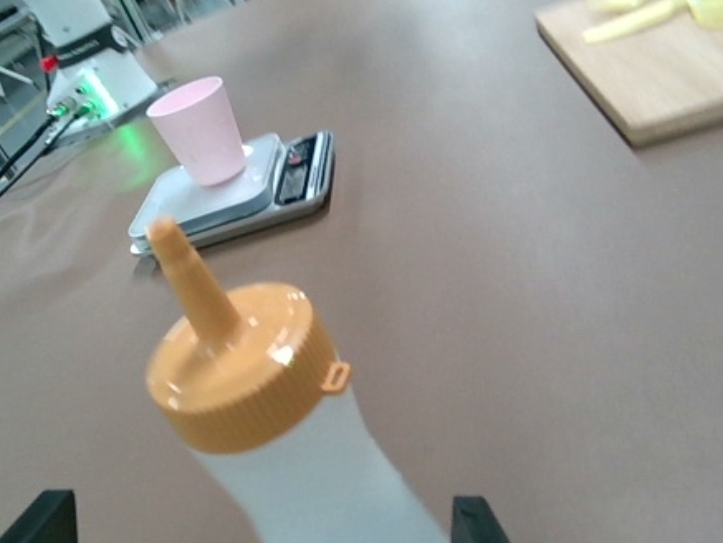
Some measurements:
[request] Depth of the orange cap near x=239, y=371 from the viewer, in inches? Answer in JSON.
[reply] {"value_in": 6.6}
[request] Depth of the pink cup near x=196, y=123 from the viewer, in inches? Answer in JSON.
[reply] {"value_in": 22.6}
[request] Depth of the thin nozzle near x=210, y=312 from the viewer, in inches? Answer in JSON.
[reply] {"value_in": 6.9}
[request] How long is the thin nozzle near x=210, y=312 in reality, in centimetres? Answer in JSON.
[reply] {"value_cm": 3.8}
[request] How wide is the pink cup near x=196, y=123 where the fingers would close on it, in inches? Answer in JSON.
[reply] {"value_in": 2.5}
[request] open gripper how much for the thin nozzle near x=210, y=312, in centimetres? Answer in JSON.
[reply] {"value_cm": 1.1}
